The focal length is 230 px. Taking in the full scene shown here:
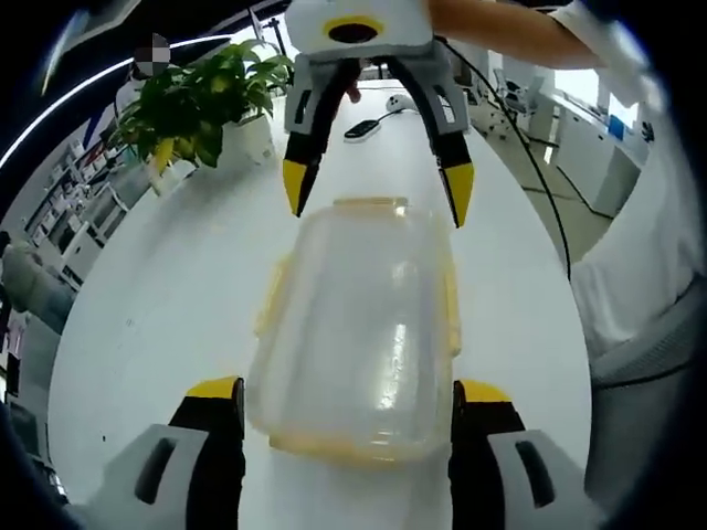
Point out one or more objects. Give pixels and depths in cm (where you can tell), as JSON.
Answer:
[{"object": "black cable", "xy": [537, 168]}, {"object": "mouse", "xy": [400, 103], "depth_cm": 52.7}, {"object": "clear plastic container", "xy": [365, 331]}, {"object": "potted plant", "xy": [204, 105], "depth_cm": 26.0}, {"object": "white table", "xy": [166, 287], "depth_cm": 27.3}]

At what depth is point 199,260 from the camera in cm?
29.2

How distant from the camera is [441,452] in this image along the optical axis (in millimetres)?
121

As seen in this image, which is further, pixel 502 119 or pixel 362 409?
pixel 502 119

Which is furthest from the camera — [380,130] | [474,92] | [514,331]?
[474,92]

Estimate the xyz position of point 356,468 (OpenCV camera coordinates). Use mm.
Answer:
(5, 137, 123)

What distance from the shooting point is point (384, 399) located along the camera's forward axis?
14.8 cm

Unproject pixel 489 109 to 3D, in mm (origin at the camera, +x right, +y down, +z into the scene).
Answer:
(2180, -2552, 2449)

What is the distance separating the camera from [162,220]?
0.41m

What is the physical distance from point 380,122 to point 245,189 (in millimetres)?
374

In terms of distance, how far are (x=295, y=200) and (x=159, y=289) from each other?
0.930 feet

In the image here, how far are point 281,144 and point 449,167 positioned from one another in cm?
51.9

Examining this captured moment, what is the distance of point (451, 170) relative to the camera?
132 mm

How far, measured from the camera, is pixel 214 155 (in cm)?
33.5

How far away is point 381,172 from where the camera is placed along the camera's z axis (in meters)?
0.34

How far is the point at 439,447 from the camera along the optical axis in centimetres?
12.1

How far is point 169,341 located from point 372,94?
1.06 meters

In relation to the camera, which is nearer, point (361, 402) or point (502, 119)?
point (361, 402)
